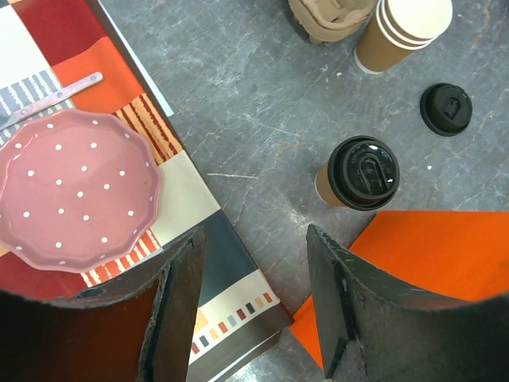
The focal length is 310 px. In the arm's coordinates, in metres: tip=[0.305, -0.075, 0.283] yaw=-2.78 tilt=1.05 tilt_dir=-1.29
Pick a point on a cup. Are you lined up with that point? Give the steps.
Cup: pixel (358, 179)
Going straight down, the gripper lands at: (229, 239)
Gap right in the picture ≈ 0.138 m
Gap up in the picture ≈ 0.064 m
Picture right, in the arm's axes = (cos(yaw), sin(yaw)) = (cos(-2.78), sin(-2.78)) = (-0.935, -0.354)
Picture up, in the arm's axes = (-sin(yaw), cos(yaw)) = (0.354, -0.935)
Move = gap right × picture right + gap up × picture up = 0.138 × (-0.935, -0.354) + 0.064 × (0.354, -0.935) = (-0.106, -0.109) m
Target = tip + move = (0.305, -0.075) + (-0.106, -0.109) = (0.199, -0.184) m
Length of the move = √((-0.106)² + (-0.109)²) = 0.152 m
Lined up (within 0.02 m)? 0.152 ≥ 0.02, so no
